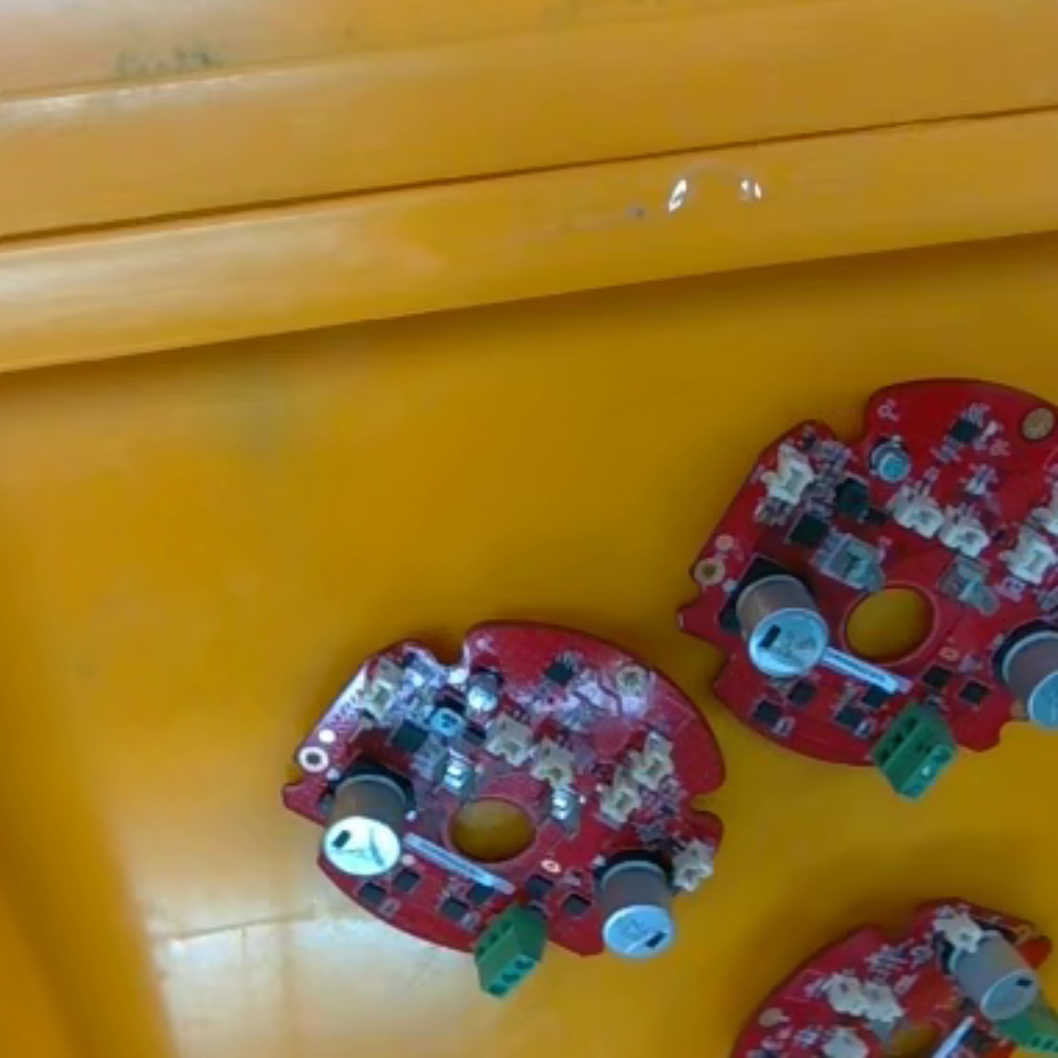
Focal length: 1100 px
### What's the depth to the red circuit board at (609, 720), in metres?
0.23

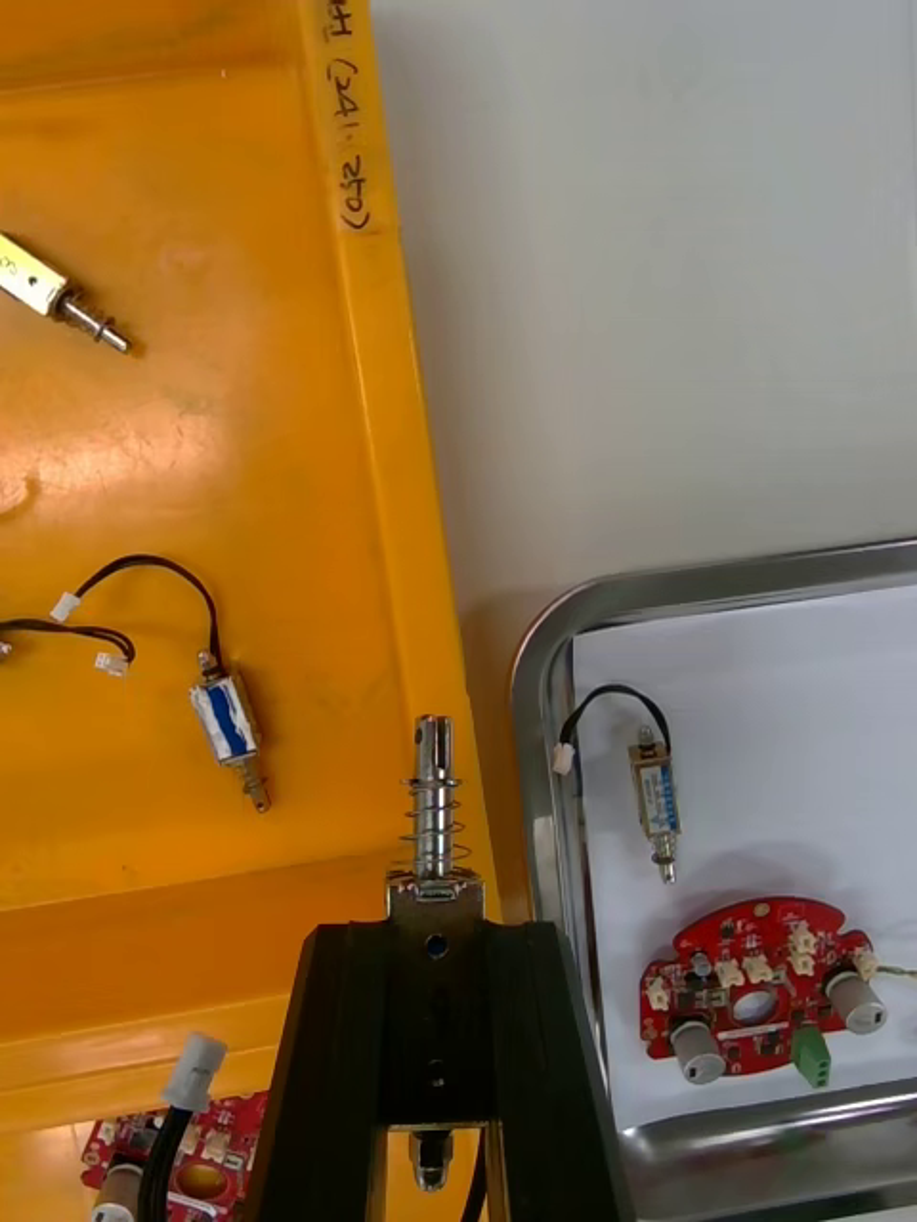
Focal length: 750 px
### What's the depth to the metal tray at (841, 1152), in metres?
0.29

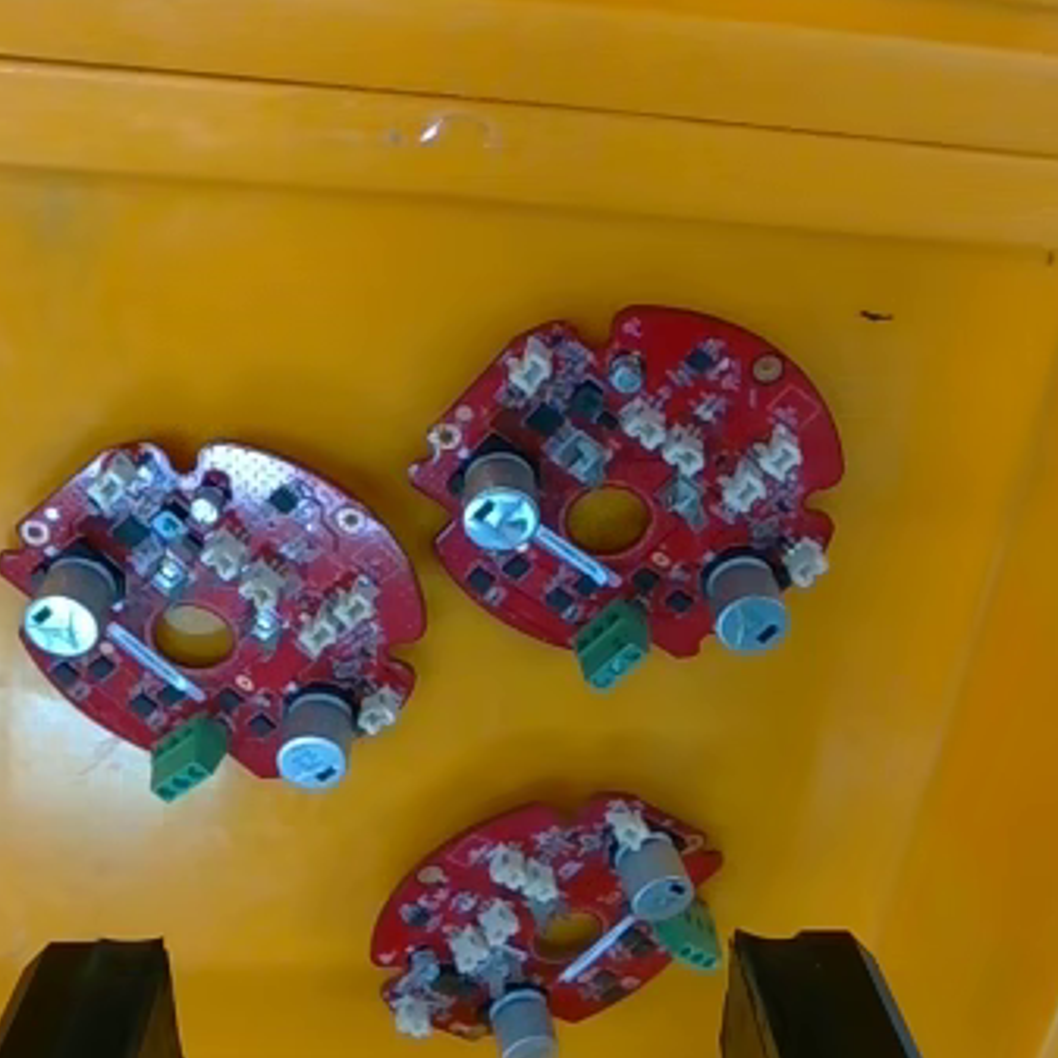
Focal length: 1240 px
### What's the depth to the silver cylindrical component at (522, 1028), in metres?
0.32

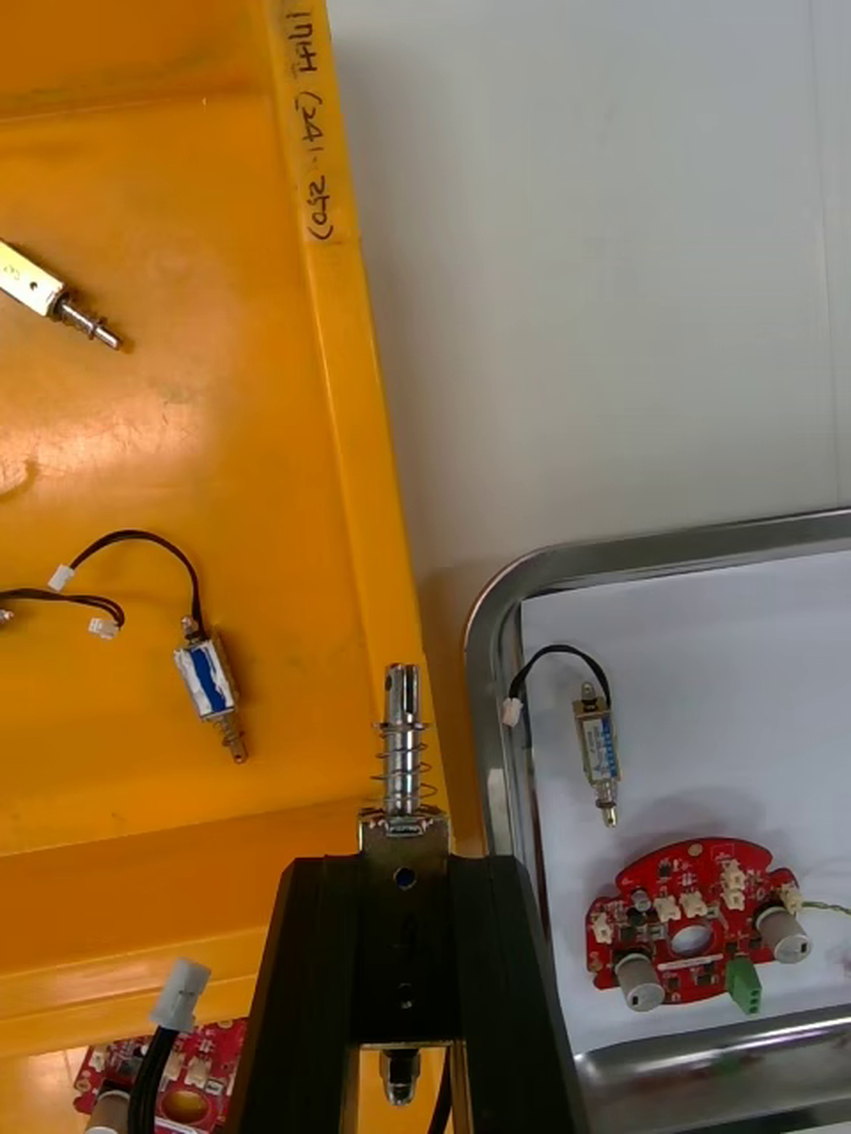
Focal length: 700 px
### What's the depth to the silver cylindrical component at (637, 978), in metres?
0.28

